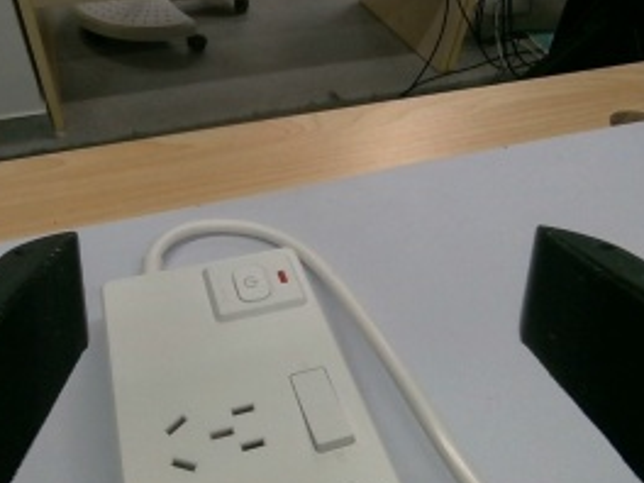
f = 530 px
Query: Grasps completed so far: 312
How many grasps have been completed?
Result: So far, 312 grasps have been completed.
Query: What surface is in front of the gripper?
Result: It is a pale, flat tabletop with a light wood edge.
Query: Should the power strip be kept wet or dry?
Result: Dry
Query: Depth to the strip seen at (x=257, y=408), please. Measure in centimeters.
Result: 18.6 cm.
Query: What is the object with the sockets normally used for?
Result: It is used to supply electricity to several plugged-in devices.
